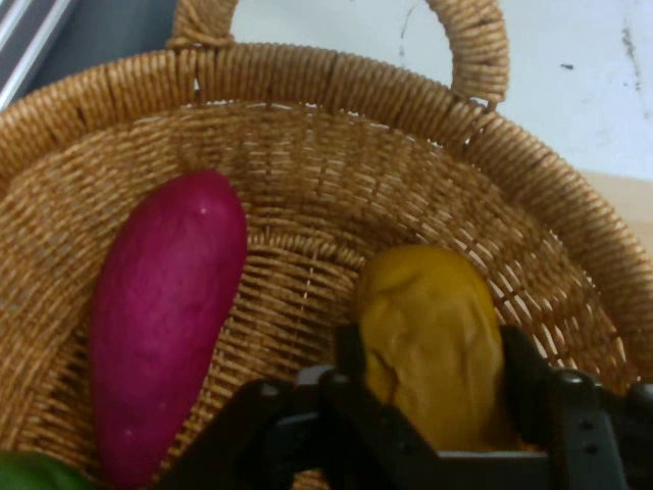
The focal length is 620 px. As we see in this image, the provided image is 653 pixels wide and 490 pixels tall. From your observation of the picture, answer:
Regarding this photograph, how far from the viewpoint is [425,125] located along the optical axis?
21.0 cm

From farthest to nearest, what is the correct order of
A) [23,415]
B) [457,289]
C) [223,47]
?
1. [23,415]
2. [223,47]
3. [457,289]

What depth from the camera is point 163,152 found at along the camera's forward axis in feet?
0.77

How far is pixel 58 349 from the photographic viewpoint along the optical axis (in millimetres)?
239

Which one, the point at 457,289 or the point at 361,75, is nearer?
the point at 457,289

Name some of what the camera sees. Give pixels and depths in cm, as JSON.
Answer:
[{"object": "lumpy yellow vegetable", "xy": [429, 317], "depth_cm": 16.5}, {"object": "basket", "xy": [307, 70], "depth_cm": 20.9}]

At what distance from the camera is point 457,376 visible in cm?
15.7

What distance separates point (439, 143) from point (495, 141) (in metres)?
0.02

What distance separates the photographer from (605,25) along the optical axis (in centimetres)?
32.4

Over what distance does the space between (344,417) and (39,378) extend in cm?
16.4

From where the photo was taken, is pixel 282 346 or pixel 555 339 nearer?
pixel 555 339

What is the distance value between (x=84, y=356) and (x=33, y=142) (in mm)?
85

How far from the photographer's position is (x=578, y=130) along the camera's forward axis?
0.990ft

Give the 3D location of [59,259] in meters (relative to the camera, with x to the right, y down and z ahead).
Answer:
(-0.102, 0.006, 0.238)

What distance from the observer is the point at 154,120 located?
22.2 centimetres

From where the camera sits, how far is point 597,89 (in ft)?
1.02

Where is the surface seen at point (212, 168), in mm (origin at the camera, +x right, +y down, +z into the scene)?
(-45, -30, 245)

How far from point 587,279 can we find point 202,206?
0.13 metres
